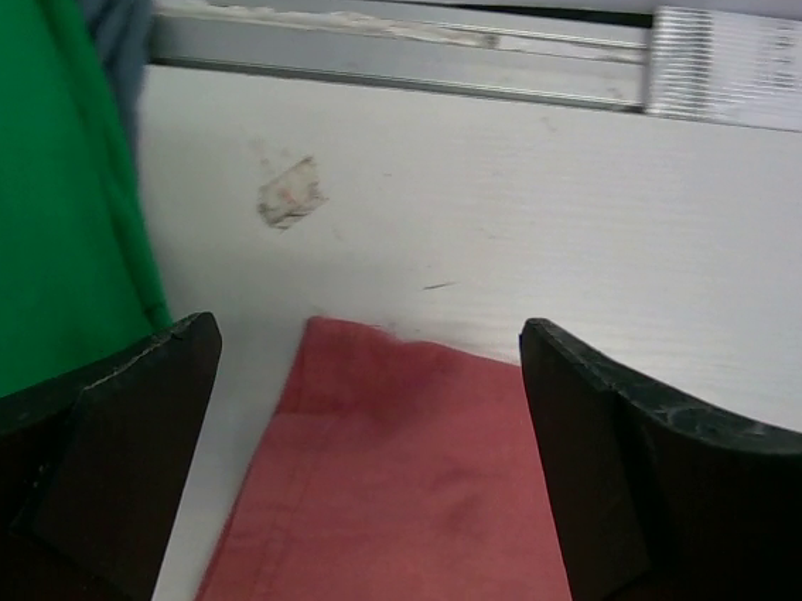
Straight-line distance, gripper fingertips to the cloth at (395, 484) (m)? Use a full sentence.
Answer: Measured at the fingertips, my distance to the cloth at (395, 484) is 0.092 m.
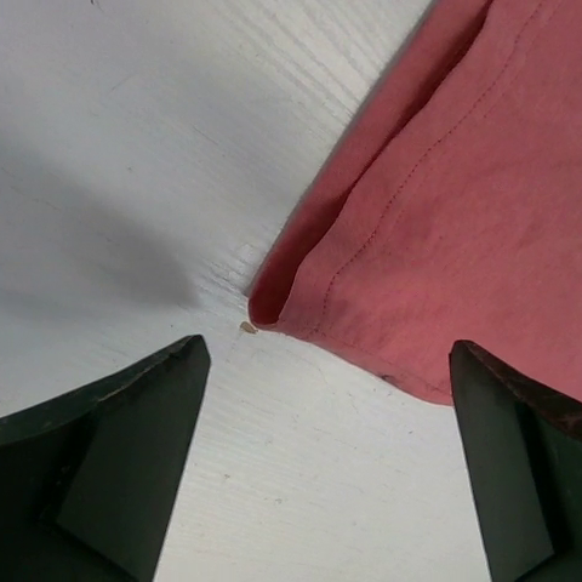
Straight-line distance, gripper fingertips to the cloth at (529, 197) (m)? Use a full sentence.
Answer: Measured at the fingertips, my distance to the cloth at (529, 197) is 0.099 m.
